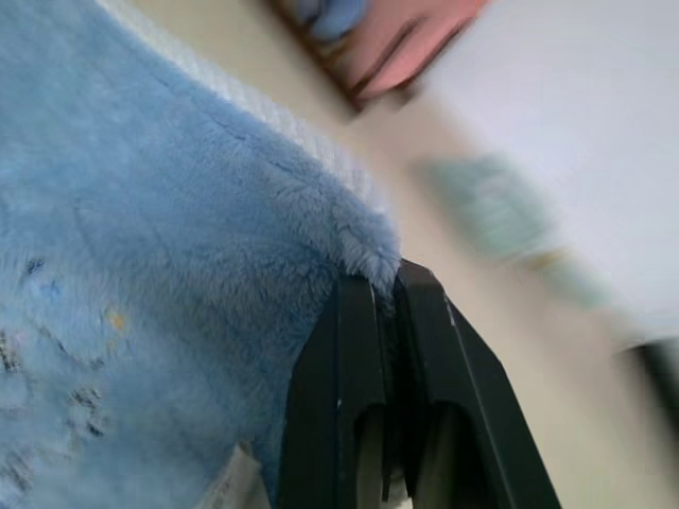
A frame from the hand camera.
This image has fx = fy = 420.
What's the straight distance from the surface at (330,52) over to the surface at (263,255) in cm? Answer: Between the surface at (330,52) and the surface at (263,255), the distance is 38.5cm.
What distance is the surface at (262,278) from the camera at in cm? Answer: The surface at (262,278) appears at a camera distance of 10.4cm.
Give the depth of the surface at (350,222) relative to the camera. (Unit: cm) Answer: Relative to the camera, the surface at (350,222) sits at a depth of 8.5cm.
Please report the distance between the lens and the surface at (263,255). (Unit: cm) Answer: From where the picture was taken, the surface at (263,255) is about 10.3cm away.
I'm wondering how far the surface at (36,333) is from the surface at (16,322). (Unit: cm) Answer: The distance separating the surface at (16,322) and the surface at (36,333) is roughly 0.8cm.
Depth-wise, which is further back, the surface at (18,468) or the surface at (330,52)? Answer: Between the surface at (18,468) and the surface at (330,52), the more distant from the lens is the surface at (330,52).
Camera distance of the surface at (36,333) in cm? Answer: In camera coordinates, the surface at (36,333) has a depth of 13.3cm.
Is the surface at (16,322) less than 19cm away from where the picture was taken? Answer: yes
